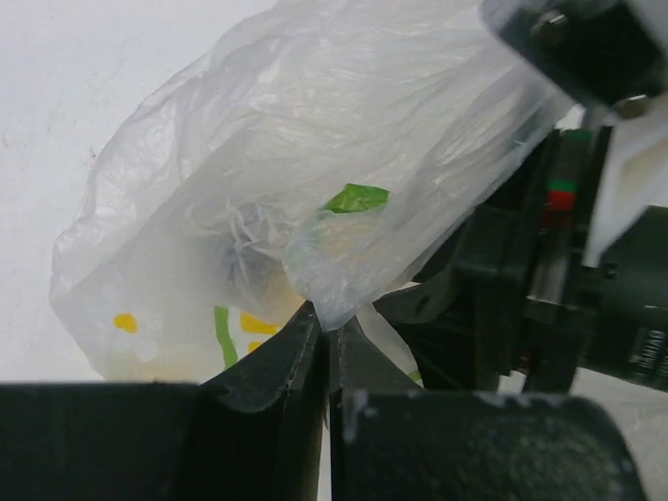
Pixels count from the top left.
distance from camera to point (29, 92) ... 38 cm.
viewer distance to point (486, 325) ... 13 cm.
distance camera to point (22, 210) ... 36 cm.
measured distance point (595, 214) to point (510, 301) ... 3 cm.
